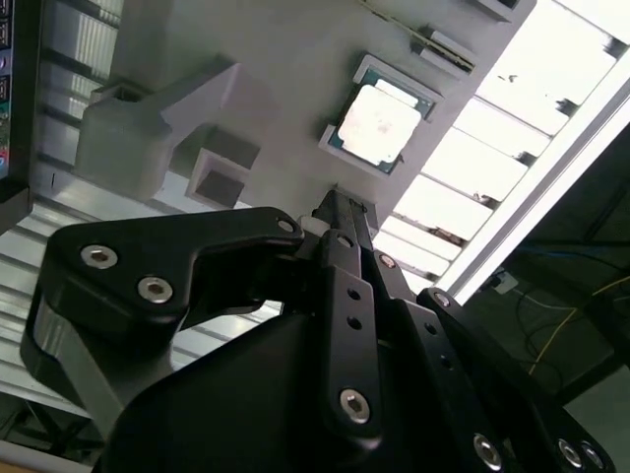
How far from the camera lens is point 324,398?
0.200ft

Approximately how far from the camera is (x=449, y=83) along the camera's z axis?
24.6 centimetres

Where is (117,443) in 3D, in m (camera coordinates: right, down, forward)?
(-0.026, 0.027, 0.050)

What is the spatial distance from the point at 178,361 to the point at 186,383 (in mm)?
384

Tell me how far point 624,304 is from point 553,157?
1.458 metres

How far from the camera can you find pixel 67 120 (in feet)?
0.919

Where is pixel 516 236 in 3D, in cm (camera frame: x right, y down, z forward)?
(16.2, 0.2, 31.0)

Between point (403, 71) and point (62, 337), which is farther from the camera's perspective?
point (403, 71)

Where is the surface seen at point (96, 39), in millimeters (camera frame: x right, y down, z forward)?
(-141, -126, 250)

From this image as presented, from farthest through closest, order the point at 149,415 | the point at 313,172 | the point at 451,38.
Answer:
the point at 313,172, the point at 451,38, the point at 149,415

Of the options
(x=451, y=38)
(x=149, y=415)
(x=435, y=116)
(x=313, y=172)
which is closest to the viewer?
(x=149, y=415)

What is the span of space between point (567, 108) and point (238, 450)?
29.4cm

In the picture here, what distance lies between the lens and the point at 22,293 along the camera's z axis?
1.221ft

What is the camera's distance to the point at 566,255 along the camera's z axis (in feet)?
3.927

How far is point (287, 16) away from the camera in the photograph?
23.3 cm

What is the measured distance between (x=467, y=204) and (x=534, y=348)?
1503 millimetres

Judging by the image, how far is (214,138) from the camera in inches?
10.45

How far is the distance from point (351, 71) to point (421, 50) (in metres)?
0.046

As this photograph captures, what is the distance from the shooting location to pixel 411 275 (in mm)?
335

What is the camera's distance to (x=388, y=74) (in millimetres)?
237

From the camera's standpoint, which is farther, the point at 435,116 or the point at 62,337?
the point at 435,116

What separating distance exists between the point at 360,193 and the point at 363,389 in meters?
0.233

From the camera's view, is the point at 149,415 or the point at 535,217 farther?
the point at 535,217
